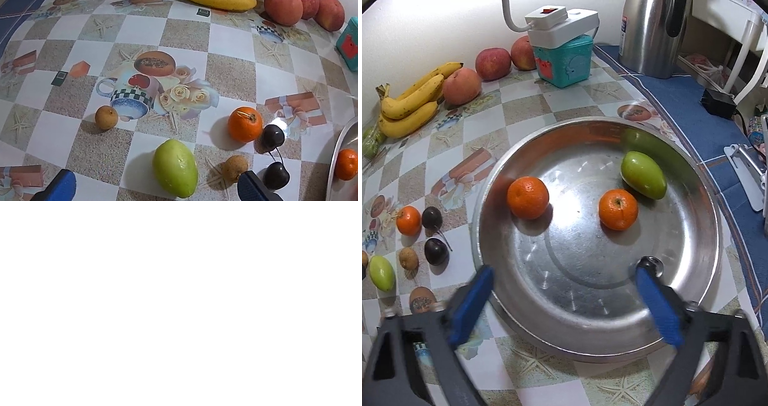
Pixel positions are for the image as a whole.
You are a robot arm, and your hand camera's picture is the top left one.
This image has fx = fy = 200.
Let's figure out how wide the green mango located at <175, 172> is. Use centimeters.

3.7 cm

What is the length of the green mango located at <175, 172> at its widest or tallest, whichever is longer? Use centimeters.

5.2 cm

